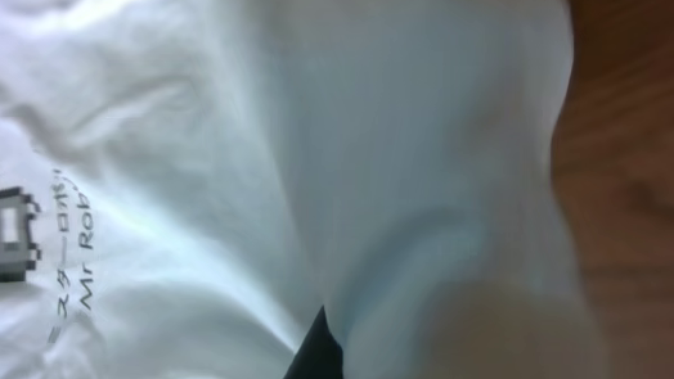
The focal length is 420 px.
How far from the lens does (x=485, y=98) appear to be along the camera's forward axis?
217 millimetres

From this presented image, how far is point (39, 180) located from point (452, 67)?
27.5 cm

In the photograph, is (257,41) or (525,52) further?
(257,41)

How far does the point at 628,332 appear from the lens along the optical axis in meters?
0.225

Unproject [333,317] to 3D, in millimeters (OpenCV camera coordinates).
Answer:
(-1, 26, 85)

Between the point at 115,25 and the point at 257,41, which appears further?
the point at 115,25

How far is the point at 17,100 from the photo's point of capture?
11.11 inches

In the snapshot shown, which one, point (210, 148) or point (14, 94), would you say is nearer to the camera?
point (210, 148)

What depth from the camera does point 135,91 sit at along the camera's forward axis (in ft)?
0.871

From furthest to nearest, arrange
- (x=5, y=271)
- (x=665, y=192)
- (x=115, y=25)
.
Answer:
1. (x=5, y=271)
2. (x=115, y=25)
3. (x=665, y=192)

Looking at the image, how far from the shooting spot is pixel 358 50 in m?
0.228

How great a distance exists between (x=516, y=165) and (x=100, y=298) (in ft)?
0.898

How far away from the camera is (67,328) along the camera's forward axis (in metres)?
0.287

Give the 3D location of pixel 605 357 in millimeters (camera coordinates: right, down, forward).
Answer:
(151, 95, 230)

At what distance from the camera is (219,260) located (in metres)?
0.260

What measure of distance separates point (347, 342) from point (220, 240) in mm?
198

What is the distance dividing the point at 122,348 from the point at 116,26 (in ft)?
0.684

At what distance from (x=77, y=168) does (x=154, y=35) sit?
10.1cm

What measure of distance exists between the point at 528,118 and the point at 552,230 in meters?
0.063

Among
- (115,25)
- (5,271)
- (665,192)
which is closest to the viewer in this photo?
(665,192)

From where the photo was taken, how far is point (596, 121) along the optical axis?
21.4 cm

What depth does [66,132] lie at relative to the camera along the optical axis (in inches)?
10.89

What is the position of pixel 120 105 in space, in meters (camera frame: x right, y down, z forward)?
(-0.138, -0.053, 0.268)
